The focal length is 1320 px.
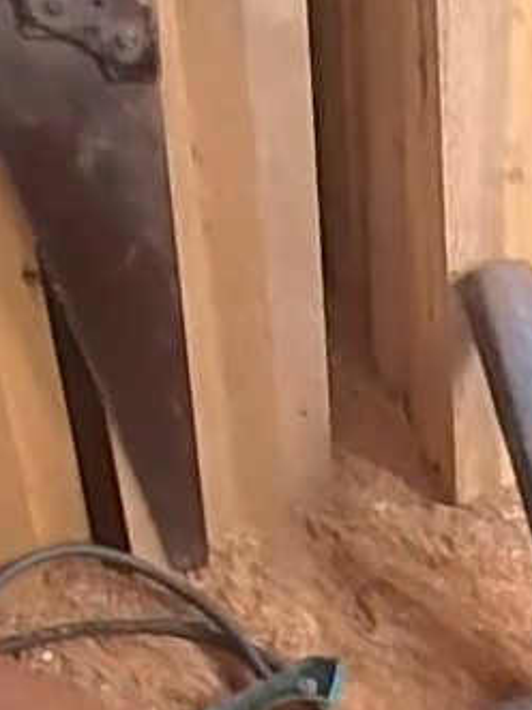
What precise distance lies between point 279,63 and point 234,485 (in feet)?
0.946

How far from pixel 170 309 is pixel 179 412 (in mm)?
78

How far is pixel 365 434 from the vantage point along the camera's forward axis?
0.952m

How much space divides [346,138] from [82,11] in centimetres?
35.0

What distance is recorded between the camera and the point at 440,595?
2.937ft

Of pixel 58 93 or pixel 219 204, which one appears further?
pixel 219 204

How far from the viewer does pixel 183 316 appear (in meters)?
0.786

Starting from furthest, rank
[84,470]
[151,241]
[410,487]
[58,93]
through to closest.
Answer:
[410,487] → [84,470] → [151,241] → [58,93]

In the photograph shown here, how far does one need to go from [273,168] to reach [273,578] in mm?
299

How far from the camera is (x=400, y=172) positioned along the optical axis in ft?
2.938

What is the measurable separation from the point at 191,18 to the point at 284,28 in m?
0.049

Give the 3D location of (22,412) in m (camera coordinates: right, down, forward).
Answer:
(-0.146, 0.035, 0.792)

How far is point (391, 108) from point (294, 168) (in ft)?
0.539

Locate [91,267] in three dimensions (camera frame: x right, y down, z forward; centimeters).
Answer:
(-9.9, -4.9, 75.0)

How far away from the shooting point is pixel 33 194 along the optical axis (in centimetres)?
71.6

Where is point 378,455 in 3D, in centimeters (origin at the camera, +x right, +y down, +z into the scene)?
(8.1, 7.3, 94.8)

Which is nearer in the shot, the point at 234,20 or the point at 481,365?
the point at 234,20

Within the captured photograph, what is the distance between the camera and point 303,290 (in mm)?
804

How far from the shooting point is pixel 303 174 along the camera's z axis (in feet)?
2.460

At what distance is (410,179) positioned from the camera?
0.878 m

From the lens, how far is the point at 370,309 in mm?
980

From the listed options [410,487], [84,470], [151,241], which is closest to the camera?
[151,241]

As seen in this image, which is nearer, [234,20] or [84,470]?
[234,20]
